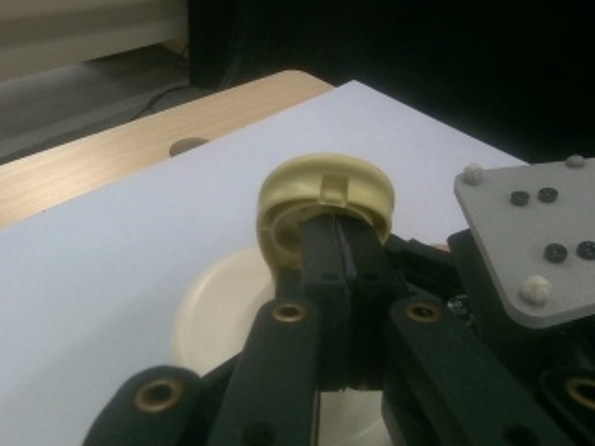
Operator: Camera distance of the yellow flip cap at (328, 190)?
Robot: around 3.9in
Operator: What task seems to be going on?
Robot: A gripper seems to be picking up or placing a round yellowish object above a pale round dish.
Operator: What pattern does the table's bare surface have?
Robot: It has a light wood-grain pattern.
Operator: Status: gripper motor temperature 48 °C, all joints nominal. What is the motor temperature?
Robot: 48 °C
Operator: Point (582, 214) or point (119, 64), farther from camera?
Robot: point (119, 64)
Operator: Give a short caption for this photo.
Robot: Robot gripper holding a yellowish cap
